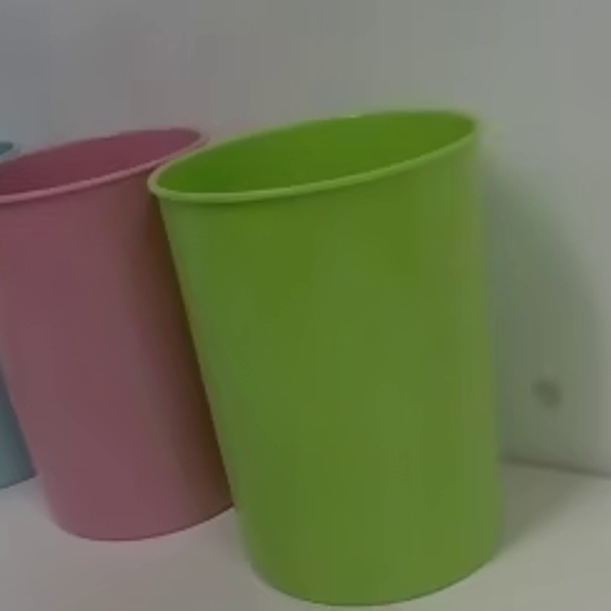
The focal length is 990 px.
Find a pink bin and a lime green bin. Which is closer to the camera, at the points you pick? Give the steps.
Pink bin: at (76, 286), depth ~ 53.6 cm
Lime green bin: at (339, 319), depth ~ 44.3 cm
Depths: 44.3 < 53.6
Closer to the camera: lime green bin
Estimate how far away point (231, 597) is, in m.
0.55
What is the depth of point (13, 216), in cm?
51.8
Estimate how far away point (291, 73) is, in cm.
59.5
